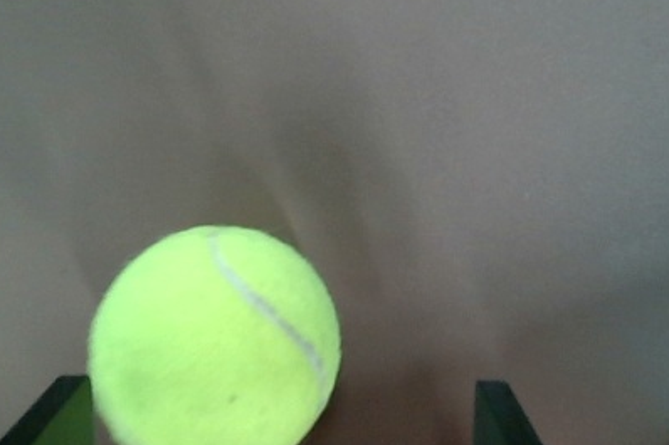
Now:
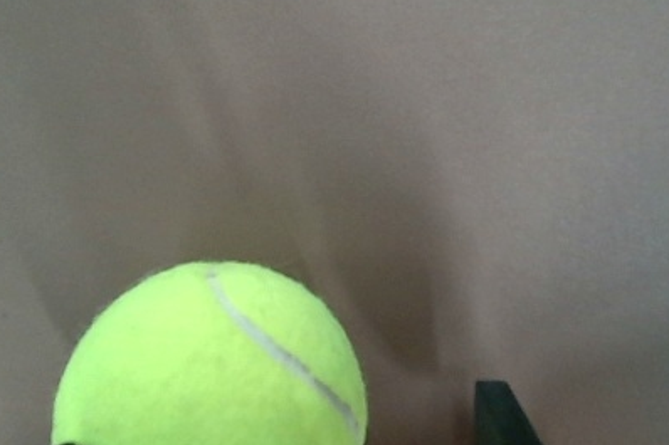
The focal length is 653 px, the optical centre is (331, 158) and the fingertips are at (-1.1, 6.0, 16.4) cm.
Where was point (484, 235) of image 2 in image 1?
[454, 206]
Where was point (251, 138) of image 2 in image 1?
[252, 118]
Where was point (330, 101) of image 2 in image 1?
[317, 87]
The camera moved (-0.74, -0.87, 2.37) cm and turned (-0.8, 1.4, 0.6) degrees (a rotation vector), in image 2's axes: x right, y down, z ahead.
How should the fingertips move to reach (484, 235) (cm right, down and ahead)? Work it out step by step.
In image 1: (454, 206)
Lens distortion: small
Corrected for the turn = (454, 206) rotated by (0.8, -1.4, -0.6) degrees = (438, 195)
Parallax in x = 438 − 484 = -46 px
Pixels from centre = 438 − 331 = 107 px
Depth = (focal length × move right − pixels from centre × move ahead) / parallax = (653 × (-0.74) − 107 × 2.37) / (-46) = (-483.22 − 253.59) / (-46) = -736.81 / (-46) = 16.0 cm
Right of the camera = (x − centre x) × depth / focal length = (484 − 331) × 16.0 / 653 = 3.7 cm
Down from the camera = (y − centre y) × depth / focal length = (235 − 158) × 16.0 / 653 = 1.9 cm
Offset = (right, down, depth) − fingertips = (3.7, 1.9, 16.0) − (-1.1, 6.0, 16.4) = (4.8, -4.1, -0.4) cm
Is that point where the fingertips would close? no
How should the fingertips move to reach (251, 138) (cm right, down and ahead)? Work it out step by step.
In image 1: (252, 118)
Lens distortion: small
Corrected for the turn = (252, 118) rotated by (0.8, -1.4, -0.6) degrees = (235, 110)
Parallax in y = 110 − 138 = -28 px
Pixels from centre = 110 − 158 = -48 px
Depth = (focal length × move down − pixels from centre × move ahead) / parallax = (653 × (-0.87) − (-48) × 2.37) / (-28) = (-568.11 − (-113.76)) / (-28) = -454.35 / (-28) = 16.2 cm
Right of the camera = (x − centre x) × depth / focal length = (251 − 331) × 16.2 / 653 = -2.0 cm
Down from the camera = (y − centre y) × depth / focal length = (138 − 158) × 16.2 / 653 = -0.5 cm
Offset = (right, down, depth) − fingertips = (-2.0, -0.5, 16.2) − (-1.1, 6.0, 16.4) = (-0.9, -6.5, -0.2) cm
Is that point where the fingertips would close? no
